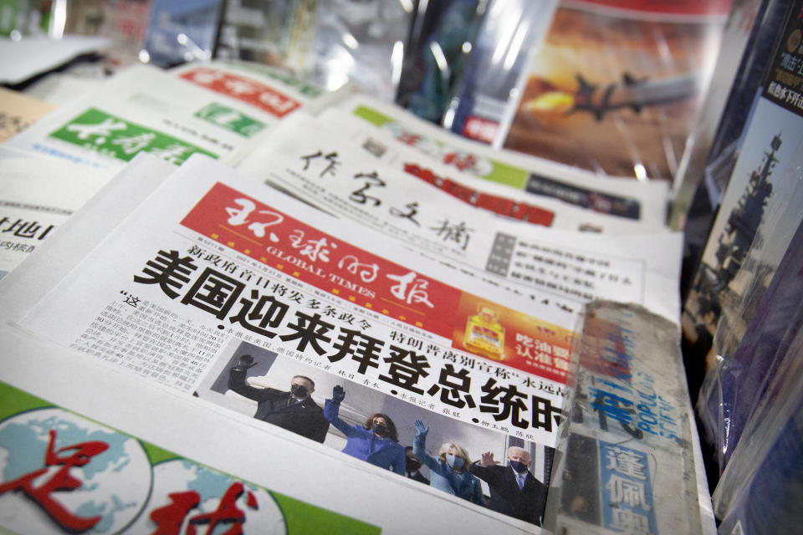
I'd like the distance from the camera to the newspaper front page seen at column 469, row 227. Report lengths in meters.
0.533 meters or so.
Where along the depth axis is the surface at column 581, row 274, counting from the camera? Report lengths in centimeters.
It's 51.1 centimeters away.
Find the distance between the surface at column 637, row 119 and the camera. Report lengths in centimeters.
I'd estimate 65.8 centimeters.
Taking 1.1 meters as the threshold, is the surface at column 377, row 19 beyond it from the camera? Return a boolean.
False
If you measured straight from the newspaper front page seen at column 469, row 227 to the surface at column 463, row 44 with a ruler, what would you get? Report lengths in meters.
They're about 0.202 meters apart.
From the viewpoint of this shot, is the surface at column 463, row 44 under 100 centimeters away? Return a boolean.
True
